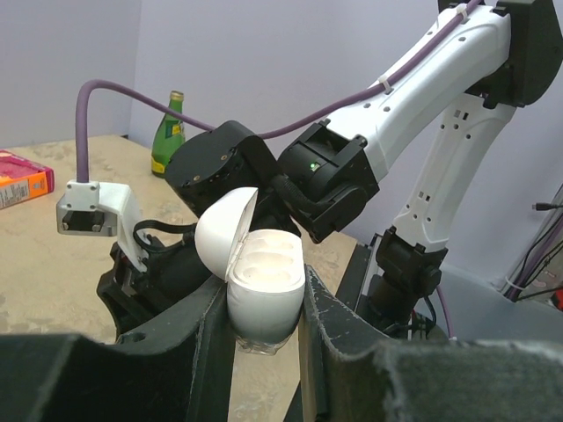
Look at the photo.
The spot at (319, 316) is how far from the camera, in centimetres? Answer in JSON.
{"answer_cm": 8.8}
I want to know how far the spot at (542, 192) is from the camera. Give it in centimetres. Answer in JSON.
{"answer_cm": 66.5}
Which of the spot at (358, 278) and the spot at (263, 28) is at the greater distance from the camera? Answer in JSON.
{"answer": "spot at (263, 28)"}
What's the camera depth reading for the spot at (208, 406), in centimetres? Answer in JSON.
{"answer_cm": 8.0}
